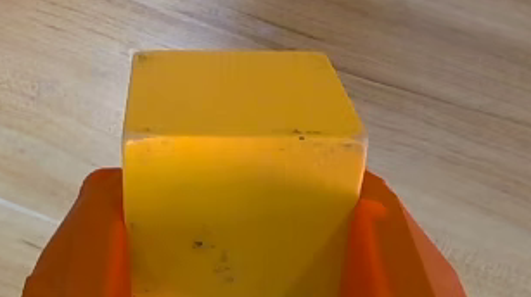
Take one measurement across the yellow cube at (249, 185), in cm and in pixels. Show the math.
Actual size ≈ 4.3 cm
Opposite edges: (125, 185), (360, 185)
Apparent size = 360 − 125 = 235 px
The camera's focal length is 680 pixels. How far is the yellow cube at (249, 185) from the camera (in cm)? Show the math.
Depth = focal length × actual size / apparent size = 680 × 4.3 / 235 = 12.4 cm
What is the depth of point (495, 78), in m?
0.23
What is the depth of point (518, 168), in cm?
23.6
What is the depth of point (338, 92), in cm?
13.5
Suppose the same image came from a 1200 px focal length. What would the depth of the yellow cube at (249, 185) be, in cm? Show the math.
Depth = focal length × actual size / apparent size = 1200 × 4.3 / 235 = 22.0 cm
